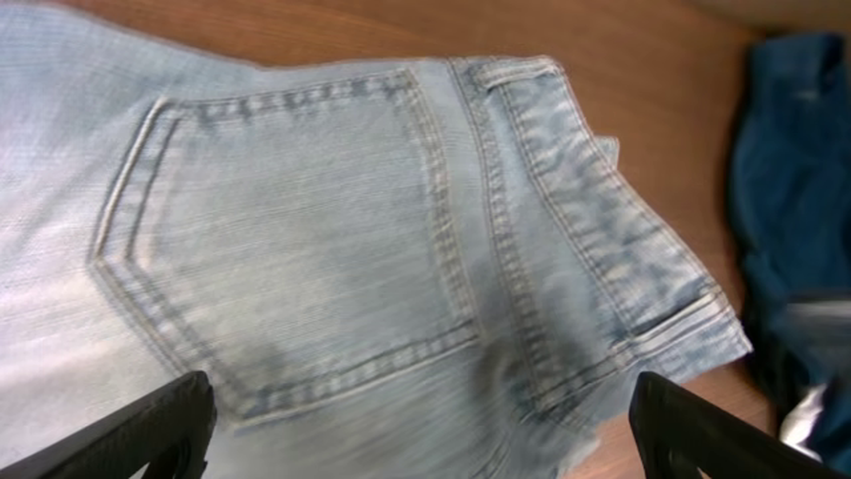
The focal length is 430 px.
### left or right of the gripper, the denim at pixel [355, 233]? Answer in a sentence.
To reach the denim at pixel [355, 233], the hand has to go left.

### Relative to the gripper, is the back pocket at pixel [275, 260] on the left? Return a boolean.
true

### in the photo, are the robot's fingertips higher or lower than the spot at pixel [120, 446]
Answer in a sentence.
In the photo, the robot's fingertips appear higher than the spot at pixel [120, 446].

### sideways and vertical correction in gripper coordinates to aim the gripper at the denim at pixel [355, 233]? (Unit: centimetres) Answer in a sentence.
In the tool frame, pointing the fingers straight at the denim at pixel [355, 233] calls for a shift of 4 cm to the left and 2 cm down.

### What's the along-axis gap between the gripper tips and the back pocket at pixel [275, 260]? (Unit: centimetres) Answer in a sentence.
The forward offset of the back pocket at pixel [275, 260] from the gripper's fingertips along the gripper's pointing direction is 10 cm.

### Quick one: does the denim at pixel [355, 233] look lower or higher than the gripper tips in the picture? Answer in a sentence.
In the picture, the denim at pixel [355, 233] appears higher than the gripper tips.

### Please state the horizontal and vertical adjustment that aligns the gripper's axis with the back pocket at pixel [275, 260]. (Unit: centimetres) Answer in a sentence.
The sideways and vertical offset from the gripper's axis to the back pocket at pixel [275, 260] is 7 cm to the left and 2 cm down.

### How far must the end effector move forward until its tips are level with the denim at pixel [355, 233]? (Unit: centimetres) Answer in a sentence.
Along the gripper's pointing direction, the denim at pixel [355, 233] lies ahead of the fingertips by 13 cm.

